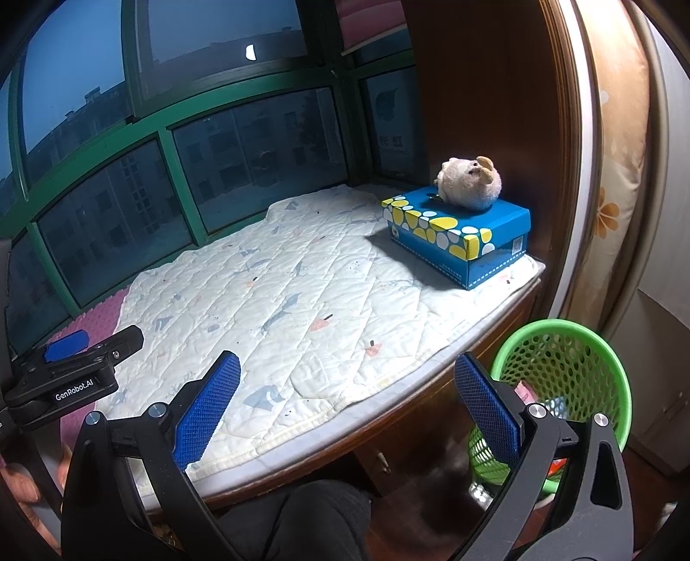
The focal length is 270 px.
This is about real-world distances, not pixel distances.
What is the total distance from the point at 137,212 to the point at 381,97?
88.5 centimetres

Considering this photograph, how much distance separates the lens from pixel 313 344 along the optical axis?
34.0 centimetres

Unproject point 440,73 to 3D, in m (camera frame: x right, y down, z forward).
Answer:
(0.176, -0.385, 0.365)

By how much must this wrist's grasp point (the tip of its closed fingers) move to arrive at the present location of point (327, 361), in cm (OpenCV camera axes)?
(-2.4, 6.3, 18.1)

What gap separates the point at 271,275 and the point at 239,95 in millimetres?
593

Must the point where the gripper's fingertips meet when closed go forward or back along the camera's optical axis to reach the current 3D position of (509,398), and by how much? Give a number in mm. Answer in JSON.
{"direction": "back", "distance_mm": 59}

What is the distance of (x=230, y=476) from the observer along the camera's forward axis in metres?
0.202

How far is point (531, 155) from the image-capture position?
1.013 ft

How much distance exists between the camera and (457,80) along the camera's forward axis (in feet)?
1.139

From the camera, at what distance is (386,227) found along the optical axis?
58.2 centimetres

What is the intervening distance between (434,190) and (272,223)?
19.06 inches

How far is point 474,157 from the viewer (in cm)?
41.3

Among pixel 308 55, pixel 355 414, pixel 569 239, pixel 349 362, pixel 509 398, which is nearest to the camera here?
pixel 509 398

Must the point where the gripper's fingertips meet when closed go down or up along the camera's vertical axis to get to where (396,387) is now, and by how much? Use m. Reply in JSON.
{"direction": "down", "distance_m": 0.082}

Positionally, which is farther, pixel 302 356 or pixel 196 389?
pixel 302 356

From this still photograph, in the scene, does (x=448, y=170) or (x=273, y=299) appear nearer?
(x=448, y=170)

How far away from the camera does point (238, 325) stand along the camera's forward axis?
403mm

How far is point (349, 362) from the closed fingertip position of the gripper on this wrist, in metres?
0.185

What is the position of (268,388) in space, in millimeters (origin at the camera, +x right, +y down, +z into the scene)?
(-94, 131, 290)

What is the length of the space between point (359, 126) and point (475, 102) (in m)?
0.596

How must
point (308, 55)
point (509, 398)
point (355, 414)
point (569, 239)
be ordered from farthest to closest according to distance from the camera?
1. point (308, 55)
2. point (569, 239)
3. point (355, 414)
4. point (509, 398)

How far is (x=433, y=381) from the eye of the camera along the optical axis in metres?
0.291

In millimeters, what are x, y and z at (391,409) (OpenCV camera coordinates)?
(50, 146, 270)

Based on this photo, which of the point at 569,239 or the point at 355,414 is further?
the point at 569,239

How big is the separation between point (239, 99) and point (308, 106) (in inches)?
9.66

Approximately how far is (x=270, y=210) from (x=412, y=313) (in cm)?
63.0

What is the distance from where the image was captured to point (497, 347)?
381mm
